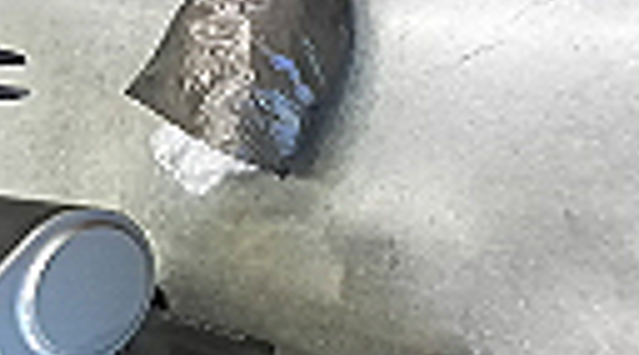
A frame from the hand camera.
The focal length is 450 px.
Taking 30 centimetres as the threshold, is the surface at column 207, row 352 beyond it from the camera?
Yes.
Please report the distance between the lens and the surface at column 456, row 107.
59.5 centimetres.
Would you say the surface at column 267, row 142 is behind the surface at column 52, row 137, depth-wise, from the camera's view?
No.
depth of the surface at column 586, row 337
49.7 centimetres.
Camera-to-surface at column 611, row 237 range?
49.5 centimetres.
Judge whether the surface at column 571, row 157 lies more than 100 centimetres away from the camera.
No.
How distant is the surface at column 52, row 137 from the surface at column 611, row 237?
117.3 centimetres.
